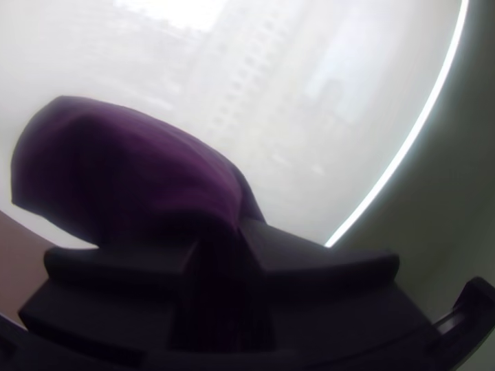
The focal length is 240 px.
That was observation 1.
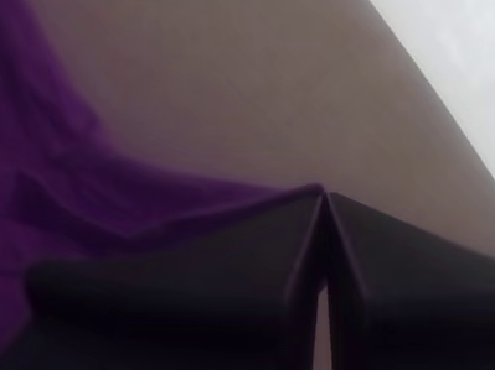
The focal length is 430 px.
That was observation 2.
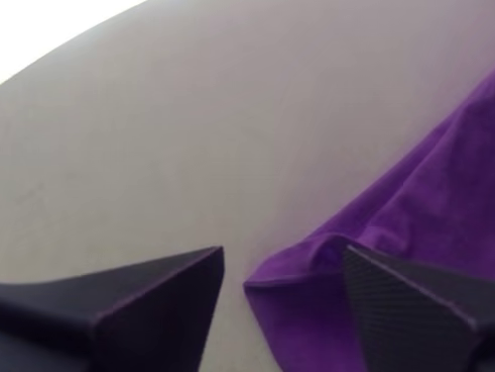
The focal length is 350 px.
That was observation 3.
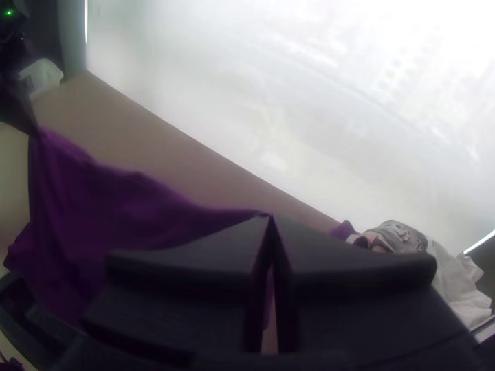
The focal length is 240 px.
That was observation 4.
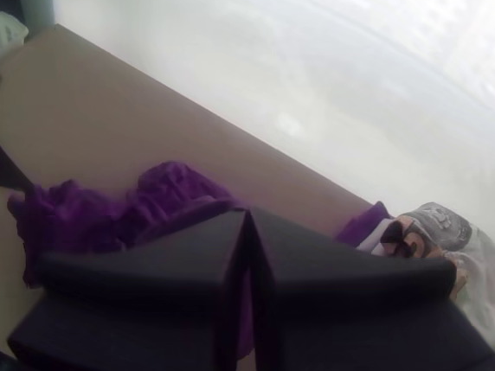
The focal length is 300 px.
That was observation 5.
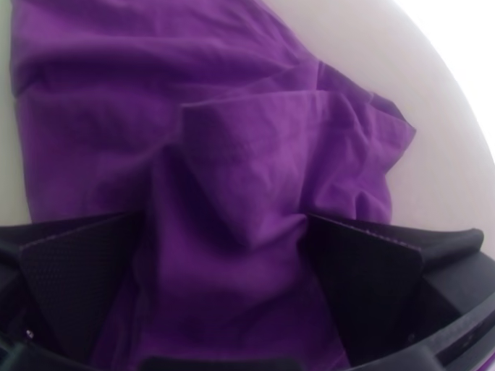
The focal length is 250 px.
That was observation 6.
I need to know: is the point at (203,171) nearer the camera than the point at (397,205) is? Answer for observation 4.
Yes.
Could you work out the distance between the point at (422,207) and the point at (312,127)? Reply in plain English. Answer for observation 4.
Around 18.4 inches, point to point.
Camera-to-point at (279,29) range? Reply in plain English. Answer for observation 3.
About 10.6 inches.
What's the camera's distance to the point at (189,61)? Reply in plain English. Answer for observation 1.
About 14.8 inches from the camera.
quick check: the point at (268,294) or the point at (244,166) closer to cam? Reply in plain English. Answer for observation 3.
It looks like the point at (268,294) is nearer.
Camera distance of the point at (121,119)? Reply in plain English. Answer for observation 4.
About 22.2 inches from the camera.
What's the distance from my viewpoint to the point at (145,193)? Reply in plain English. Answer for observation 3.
Its depth is about 8.5 inches.
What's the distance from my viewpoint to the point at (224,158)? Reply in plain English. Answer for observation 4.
Its depth is about 22.2 inches.
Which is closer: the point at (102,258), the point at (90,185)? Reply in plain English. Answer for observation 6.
That's the point at (102,258).
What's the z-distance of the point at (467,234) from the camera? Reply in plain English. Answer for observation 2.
About 7.4 inches.
